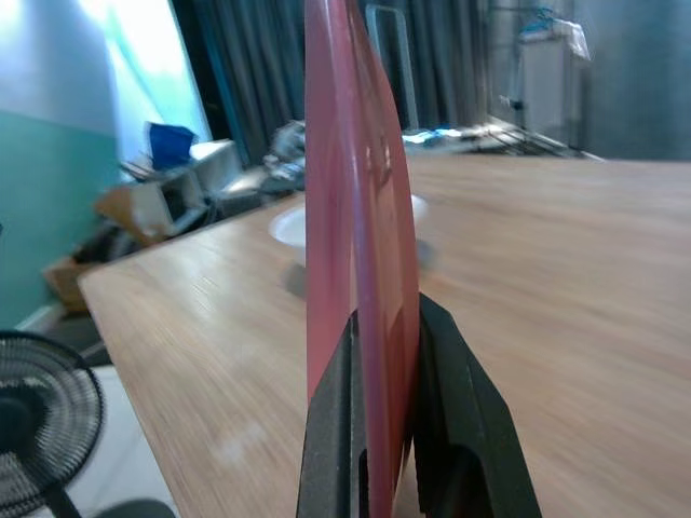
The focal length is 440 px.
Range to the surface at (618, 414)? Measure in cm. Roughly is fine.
I'd say 21 cm.

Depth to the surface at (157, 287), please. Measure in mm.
It's roughly 483 mm from the lens.

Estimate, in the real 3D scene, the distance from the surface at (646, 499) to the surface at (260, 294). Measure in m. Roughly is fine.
It comes to 0.32 m.

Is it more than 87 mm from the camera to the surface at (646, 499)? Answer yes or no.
Yes

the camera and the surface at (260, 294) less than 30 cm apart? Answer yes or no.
No

